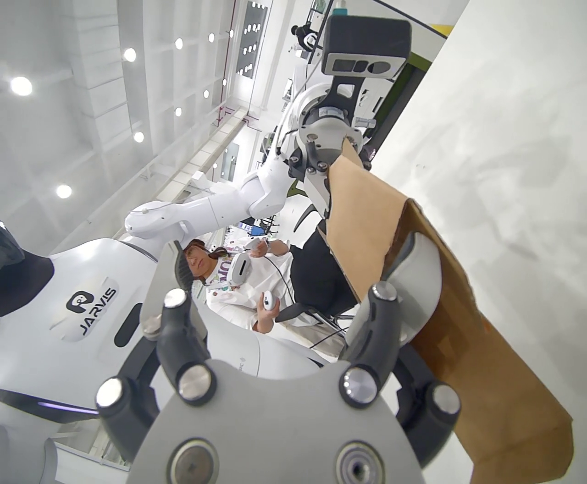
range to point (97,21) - 314 cm
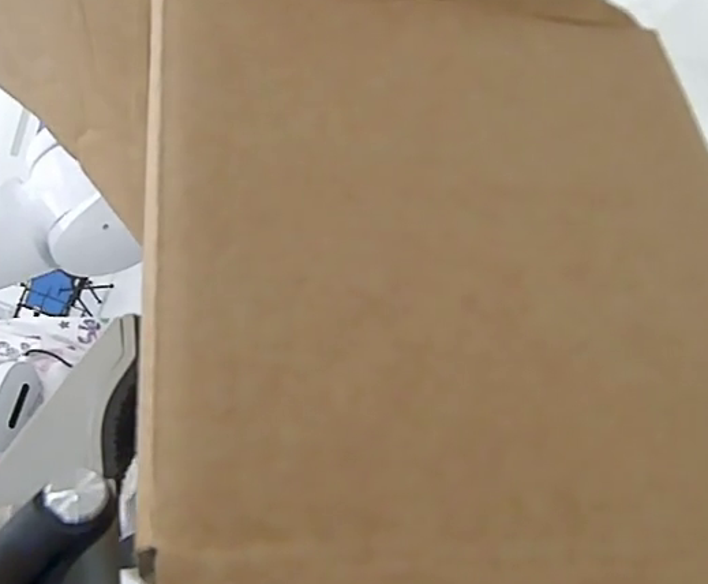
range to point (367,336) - 7 cm
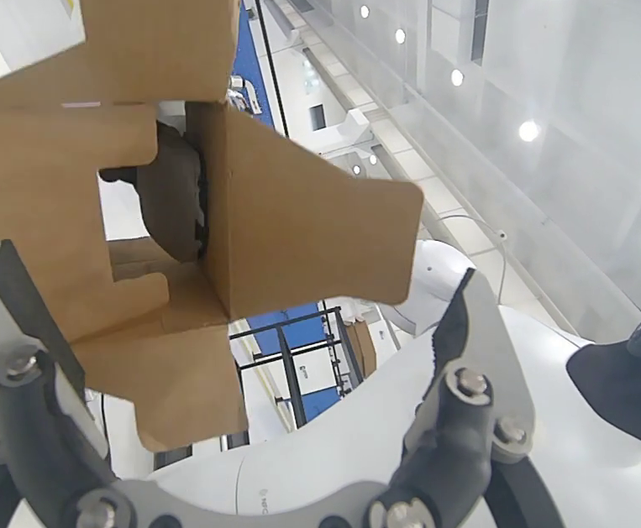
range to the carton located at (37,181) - 10 cm
